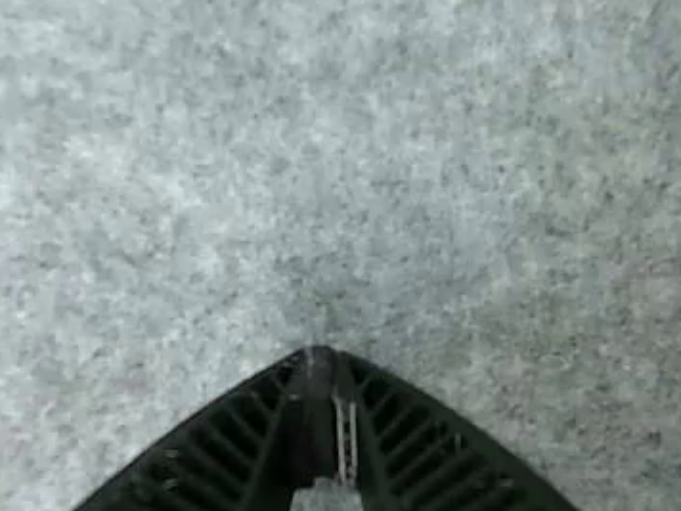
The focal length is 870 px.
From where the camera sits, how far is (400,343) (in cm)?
14.9

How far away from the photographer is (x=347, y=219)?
0.147 m

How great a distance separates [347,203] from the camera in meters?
0.147

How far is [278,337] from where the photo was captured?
151mm

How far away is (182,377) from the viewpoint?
0.153 meters

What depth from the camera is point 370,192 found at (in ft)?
0.481

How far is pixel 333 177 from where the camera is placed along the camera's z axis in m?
0.147
